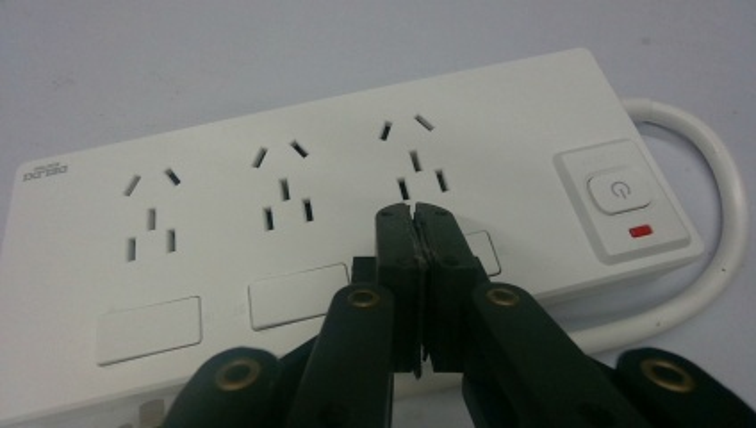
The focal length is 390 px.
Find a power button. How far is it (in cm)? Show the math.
Pixel: (617, 188)
Opposite edges: (592, 197), (646, 185)
Size in pixels = sqrt((646 - 592)**2 + (197 - 185)**2) = 55 px
Actual size ~ 1.8 cm
Depth = focal length * actual size / size in pixels = 390 * 1.8 / 55 = 12.8 cm
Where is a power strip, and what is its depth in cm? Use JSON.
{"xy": [188, 232], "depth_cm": 12.3}
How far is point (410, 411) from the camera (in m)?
0.109
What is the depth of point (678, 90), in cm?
16.5
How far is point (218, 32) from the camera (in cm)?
19.2
